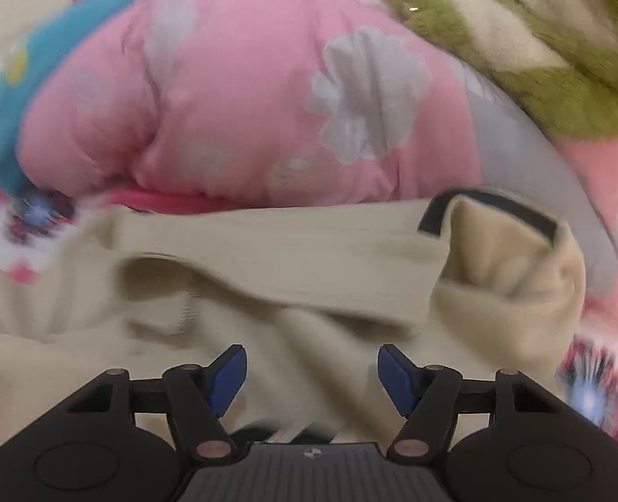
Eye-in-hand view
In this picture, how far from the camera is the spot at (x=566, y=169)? Roughly 202 millimetres.
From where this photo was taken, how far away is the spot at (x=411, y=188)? Roughly 254 millimetres.
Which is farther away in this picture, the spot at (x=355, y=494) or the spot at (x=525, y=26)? The spot at (x=525, y=26).
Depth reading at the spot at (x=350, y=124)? Roughly 243 millimetres.
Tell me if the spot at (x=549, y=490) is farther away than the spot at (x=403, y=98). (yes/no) No.
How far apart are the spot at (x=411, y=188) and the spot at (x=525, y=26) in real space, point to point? Roughly 161 millimetres.
